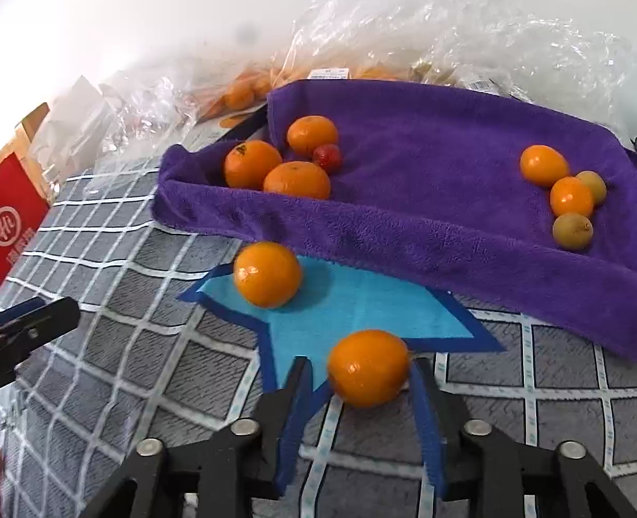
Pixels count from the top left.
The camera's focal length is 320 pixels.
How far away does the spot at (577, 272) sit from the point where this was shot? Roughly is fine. 0.11 m
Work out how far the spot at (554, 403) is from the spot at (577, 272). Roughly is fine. 0.06 m
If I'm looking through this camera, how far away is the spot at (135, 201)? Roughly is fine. 0.27 m
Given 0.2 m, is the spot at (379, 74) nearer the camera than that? no
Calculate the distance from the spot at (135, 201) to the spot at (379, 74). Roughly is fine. 0.29 m
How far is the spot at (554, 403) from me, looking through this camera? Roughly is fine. 0.10 m
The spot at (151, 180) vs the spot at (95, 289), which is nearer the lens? the spot at (95, 289)
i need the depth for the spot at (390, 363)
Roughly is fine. 0.11 m
